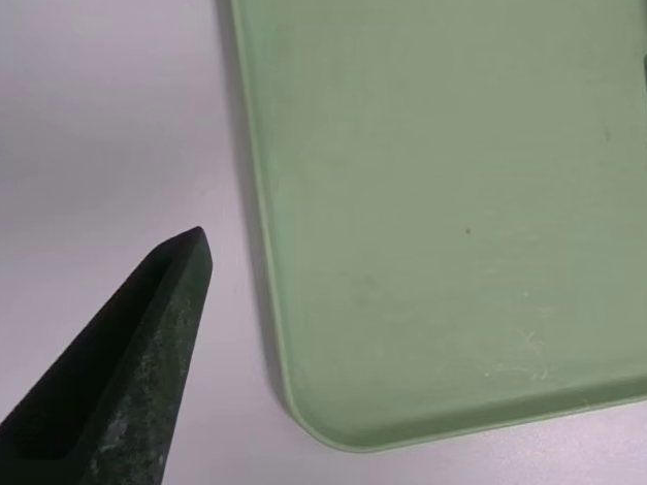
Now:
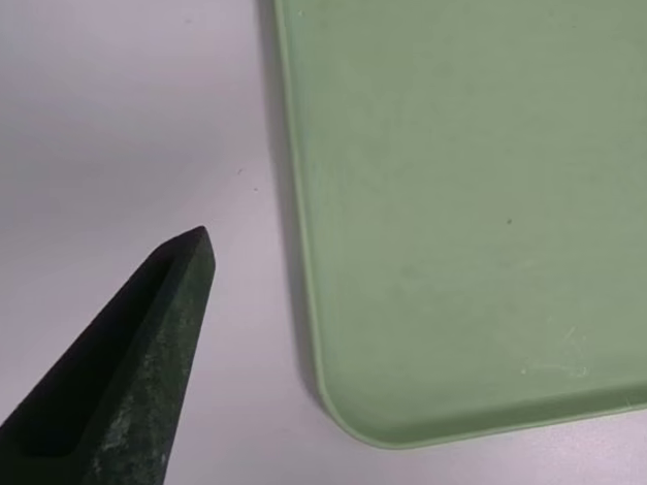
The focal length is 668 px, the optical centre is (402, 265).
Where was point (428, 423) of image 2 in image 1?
[393, 426]
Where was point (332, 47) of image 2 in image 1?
[294, 65]
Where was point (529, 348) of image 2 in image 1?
[491, 351]
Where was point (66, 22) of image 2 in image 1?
[34, 43]
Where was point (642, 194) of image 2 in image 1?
[596, 201]
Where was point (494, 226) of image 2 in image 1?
[454, 234]
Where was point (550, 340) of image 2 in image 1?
[510, 343]
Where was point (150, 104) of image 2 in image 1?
[117, 121]
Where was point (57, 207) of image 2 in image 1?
[26, 222]
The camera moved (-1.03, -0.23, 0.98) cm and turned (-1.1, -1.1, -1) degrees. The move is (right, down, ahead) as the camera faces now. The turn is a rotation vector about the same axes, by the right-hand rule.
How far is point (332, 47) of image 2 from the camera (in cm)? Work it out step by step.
In image 1: (294, 65)
Lens distortion: small
Without the rotation = (294, 65) rotated by (1.1, 1.1, 1) degrees = (310, 50)
Shift in x = 310 - 332 = -22 px
Pixels from centre = 310 - 402 = -92 px
Depth = (focal length · move right - pixels from centre · move ahead) / shift = (668 · (-1.03) - (-92) · 0.98) / (-22) = (-688.04 - (-90.16)) / (-22) = -597.88 / (-22) = 27.2 cm
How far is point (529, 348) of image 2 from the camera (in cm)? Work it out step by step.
In image 1: (491, 351)
Lens distortion: small
Without the rotation = (491, 351) rotated by (1.1, 1.1, 1) degrees = (502, 340)
Shift in x = 502 - 529 = -27 px
Pixels from centre = 502 - 402 = 100 px
Depth = (focal length · move right - pixels from centre · move ahead) / shift = (668 · (-1.03) - 100 · 0.98) / (-27) = (-688.04 - 98) / (-27) = -786.04 / (-27) = 29.1 cm
